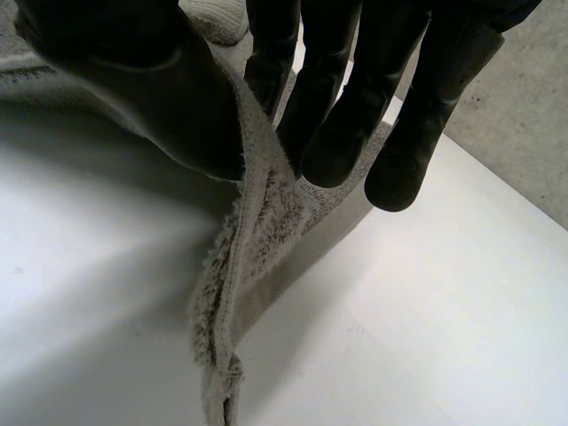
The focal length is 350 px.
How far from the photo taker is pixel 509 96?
571 millimetres

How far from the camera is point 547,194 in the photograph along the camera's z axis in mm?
576

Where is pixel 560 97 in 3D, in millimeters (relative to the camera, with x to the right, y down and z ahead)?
(431, -174, 534)

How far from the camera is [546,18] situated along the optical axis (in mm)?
519

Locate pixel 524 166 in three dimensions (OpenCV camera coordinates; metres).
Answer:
(0.412, -0.074, 0.584)

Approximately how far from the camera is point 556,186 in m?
0.566

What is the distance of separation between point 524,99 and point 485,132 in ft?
0.239

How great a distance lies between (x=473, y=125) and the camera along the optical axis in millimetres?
614

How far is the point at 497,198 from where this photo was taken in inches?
20.03

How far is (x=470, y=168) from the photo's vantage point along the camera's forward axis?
566 mm

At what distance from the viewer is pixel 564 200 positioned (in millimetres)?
564

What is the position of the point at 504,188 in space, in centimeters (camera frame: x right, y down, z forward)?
(36.6, -3.5, 56.7)

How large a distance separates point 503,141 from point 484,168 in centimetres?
5.4

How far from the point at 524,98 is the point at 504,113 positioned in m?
0.034

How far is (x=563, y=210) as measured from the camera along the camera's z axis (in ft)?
1.868
